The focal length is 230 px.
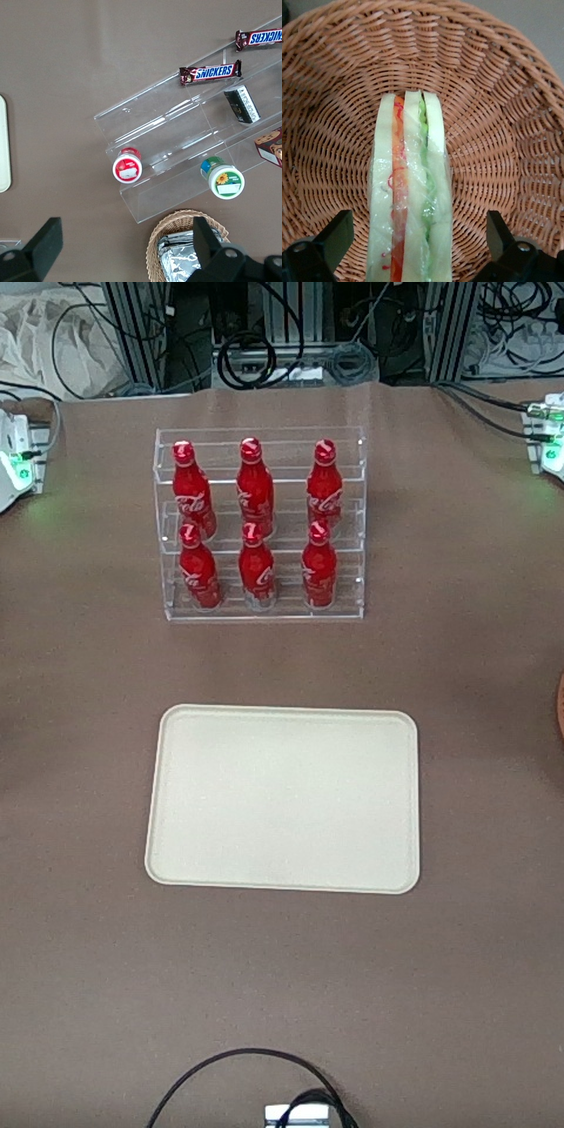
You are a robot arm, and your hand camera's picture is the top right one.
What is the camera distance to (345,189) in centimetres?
22.4

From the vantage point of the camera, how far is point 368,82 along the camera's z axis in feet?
0.69

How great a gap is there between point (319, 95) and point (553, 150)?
0.21m

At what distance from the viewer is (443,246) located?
124 millimetres

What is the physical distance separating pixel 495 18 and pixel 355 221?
8.45 inches

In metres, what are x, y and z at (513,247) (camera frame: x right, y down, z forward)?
(0.042, 0.050, 0.103)

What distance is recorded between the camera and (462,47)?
0.600 ft

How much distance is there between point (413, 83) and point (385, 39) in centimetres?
4.2

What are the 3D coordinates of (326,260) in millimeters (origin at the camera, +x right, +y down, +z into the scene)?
(-48, 60, 116)

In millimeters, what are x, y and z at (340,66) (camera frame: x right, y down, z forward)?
(-72, -66, 206)

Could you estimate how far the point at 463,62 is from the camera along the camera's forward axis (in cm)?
19.4

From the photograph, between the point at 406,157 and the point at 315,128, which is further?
the point at 315,128

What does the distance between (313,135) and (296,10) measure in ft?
0.39

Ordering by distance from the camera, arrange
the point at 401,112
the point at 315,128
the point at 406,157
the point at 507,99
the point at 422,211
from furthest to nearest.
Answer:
1. the point at 315,128
2. the point at 507,99
3. the point at 401,112
4. the point at 406,157
5. the point at 422,211

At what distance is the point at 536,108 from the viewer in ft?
0.58

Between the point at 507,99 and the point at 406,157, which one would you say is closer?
the point at 406,157

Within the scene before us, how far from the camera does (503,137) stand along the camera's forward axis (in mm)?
206

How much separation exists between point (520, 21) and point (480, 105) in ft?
0.31

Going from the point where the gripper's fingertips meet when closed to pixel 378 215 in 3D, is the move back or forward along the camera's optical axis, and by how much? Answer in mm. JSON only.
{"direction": "back", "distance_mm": 32}

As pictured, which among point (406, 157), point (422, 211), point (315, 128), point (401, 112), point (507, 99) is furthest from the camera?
point (315, 128)

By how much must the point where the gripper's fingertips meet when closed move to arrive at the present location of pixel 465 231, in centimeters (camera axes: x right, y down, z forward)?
(4.2, 3.5, 5.8)

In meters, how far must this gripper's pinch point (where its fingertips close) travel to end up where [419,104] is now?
0.09

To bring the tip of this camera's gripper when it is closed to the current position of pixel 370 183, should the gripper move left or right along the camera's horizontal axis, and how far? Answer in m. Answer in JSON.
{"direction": "left", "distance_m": 0.036}

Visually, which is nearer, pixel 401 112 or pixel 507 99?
pixel 401 112

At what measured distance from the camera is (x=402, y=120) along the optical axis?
0.17 meters

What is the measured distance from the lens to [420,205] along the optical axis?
0.13 m

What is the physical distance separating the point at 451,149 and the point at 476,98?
52 millimetres
